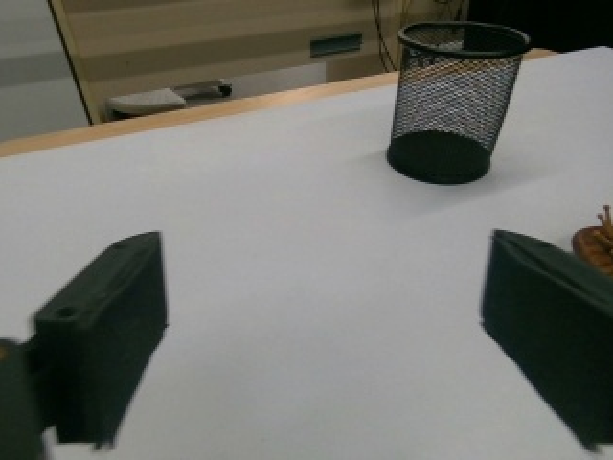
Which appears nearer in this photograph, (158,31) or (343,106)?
(343,106)

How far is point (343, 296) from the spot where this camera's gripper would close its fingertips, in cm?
12.6

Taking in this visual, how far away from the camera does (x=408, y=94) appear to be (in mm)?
306

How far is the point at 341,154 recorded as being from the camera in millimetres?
368

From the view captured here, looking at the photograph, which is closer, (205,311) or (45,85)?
(205,311)

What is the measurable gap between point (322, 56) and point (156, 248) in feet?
5.32

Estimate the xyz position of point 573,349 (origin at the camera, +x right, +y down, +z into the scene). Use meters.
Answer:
(0.046, 0.021, 0.074)

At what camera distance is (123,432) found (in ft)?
0.56

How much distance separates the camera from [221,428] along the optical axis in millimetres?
174

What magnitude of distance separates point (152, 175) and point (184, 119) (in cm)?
16.2

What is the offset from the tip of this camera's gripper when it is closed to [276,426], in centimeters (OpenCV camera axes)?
(-1.5, 7.6, 6.1)

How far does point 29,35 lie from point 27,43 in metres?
0.02

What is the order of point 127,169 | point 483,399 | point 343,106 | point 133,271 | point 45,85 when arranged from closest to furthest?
point 133,271 → point 483,399 → point 127,169 → point 343,106 → point 45,85

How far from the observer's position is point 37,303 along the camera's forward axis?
22.7 cm

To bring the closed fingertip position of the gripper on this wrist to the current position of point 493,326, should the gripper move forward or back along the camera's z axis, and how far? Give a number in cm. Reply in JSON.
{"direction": "back", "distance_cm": 1.8}

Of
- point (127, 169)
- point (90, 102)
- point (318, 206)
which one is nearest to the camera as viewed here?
point (318, 206)

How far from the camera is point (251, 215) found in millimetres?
296

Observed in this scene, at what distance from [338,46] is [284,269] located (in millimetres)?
1502

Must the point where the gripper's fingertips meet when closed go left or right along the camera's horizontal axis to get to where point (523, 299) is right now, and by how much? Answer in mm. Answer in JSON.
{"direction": "right", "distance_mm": 41}

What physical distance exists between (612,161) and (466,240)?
0.18 meters

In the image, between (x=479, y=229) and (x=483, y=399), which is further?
(x=479, y=229)

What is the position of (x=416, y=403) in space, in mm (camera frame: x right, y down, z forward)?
(48, 76, 185)

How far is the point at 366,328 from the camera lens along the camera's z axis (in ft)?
0.71

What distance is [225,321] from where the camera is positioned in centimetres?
22.0

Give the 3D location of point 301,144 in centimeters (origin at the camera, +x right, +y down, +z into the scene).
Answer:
(-0.5, -7.9, 38.4)

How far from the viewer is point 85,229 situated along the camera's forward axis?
0.28 m

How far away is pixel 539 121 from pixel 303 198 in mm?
264
